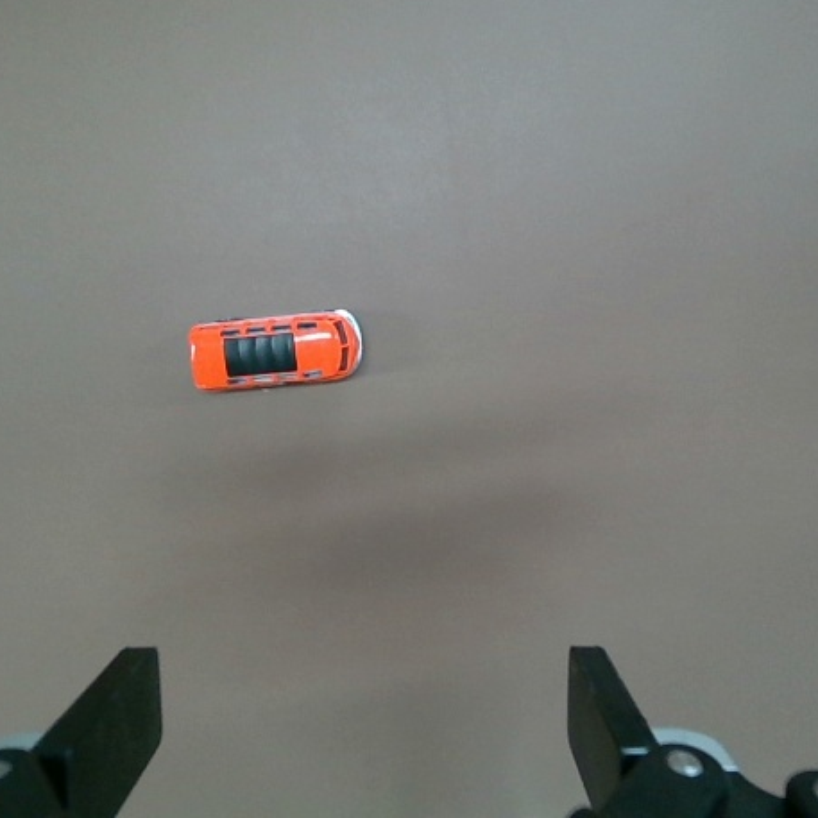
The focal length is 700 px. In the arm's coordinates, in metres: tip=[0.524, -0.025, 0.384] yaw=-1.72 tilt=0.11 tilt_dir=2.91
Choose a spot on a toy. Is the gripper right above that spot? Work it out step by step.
Toy: pixel (290, 348)
Where the gripper would land: (401, 376)
Gap right in the image ≈ -0.076 m
Gap up in the image ≈ 0.031 m
Image right, in the arm's axes = (cos(yaw), sin(yaw)) = (cos(-1.72), sin(-1.72)) = (-0.149, -0.989)
Image up, in the arm's axes = (-sin(yaw), cos(yaw)) = (0.989, -0.149)
Move = gap right * image right + gap up * image up = -0.076 * (-0.149, -0.989) + 0.031 * (0.989, -0.149) = (0.042, 0.071) m
New position = tip + move = (0.524, -0.025) + (0.042, 0.071) = (0.566, 0.046) m
Length of the move = sqrt(0.042^2 + 0.071^2) = 0.082 m
Lined up (within 0.02 m)? 0.082 >= 0.02, so no
